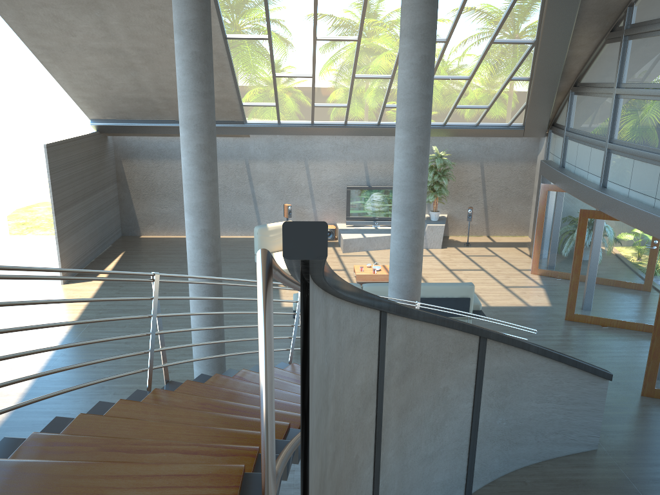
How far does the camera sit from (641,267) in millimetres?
9310

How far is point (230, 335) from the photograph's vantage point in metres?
9.19

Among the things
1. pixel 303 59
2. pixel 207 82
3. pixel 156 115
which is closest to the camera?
pixel 207 82

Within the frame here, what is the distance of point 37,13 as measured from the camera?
9096 mm

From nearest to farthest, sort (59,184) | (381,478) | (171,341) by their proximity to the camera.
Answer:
(381,478) → (171,341) → (59,184)

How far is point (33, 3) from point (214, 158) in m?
5.15

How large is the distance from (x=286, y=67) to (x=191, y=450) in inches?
371

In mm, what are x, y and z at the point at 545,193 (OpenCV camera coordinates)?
(4460, -1127, 11825)

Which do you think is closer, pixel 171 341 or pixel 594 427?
pixel 594 427

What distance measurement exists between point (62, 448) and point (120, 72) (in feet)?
32.8

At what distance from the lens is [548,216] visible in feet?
39.1

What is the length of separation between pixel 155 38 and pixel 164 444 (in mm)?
8979

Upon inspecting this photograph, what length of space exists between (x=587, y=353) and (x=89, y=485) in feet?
27.4

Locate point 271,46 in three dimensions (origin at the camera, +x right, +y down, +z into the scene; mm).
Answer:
(-1025, -3502, 9937)

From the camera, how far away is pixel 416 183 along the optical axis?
6.21 meters

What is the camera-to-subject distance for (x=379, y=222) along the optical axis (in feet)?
48.2

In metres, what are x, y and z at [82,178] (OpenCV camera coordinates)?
(-5.33, -1.48, 12.32)

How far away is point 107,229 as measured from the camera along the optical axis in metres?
13.9

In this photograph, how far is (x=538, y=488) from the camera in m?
5.81

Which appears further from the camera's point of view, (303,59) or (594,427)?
(303,59)

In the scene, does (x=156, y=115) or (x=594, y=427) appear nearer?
(x=594, y=427)

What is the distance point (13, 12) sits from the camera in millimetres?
9073

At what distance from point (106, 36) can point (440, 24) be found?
5.64 m
